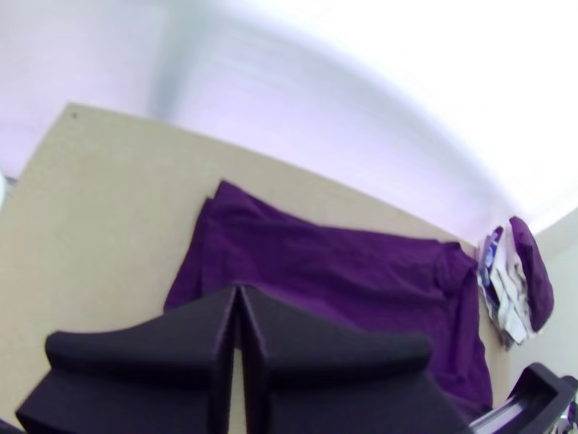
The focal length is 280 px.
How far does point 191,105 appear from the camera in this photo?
40.9cm

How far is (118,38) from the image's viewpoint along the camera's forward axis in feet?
0.908

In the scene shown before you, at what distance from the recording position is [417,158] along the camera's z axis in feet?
1.774

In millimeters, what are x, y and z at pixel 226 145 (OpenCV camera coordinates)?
(-84, -101, 369)

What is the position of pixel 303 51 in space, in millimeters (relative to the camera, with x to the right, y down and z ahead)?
(30, -236, 348)

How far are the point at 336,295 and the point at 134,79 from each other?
42.8cm

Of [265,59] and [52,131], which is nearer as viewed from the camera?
[52,131]

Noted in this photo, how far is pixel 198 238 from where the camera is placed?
0.895ft

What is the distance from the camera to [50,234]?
0.196 metres

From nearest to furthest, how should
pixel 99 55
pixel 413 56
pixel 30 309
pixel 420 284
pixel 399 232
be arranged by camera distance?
pixel 30 309
pixel 99 55
pixel 413 56
pixel 420 284
pixel 399 232

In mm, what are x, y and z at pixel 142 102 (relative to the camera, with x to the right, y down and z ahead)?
(-234, -194, 383)

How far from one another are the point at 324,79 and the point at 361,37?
9.2 centimetres

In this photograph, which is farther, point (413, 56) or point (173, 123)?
point (173, 123)

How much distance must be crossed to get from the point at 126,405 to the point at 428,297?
1.577 ft

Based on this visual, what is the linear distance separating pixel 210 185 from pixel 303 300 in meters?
0.174

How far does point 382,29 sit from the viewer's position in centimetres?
31.3

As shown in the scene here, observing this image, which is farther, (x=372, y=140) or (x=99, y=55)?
(x=372, y=140)

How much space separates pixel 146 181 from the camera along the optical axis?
282mm

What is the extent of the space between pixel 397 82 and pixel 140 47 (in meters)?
0.397

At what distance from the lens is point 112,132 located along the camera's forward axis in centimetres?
28.7

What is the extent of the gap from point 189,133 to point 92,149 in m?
0.132

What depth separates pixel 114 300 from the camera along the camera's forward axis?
0.207 meters

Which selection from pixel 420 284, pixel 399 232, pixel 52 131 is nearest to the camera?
pixel 52 131
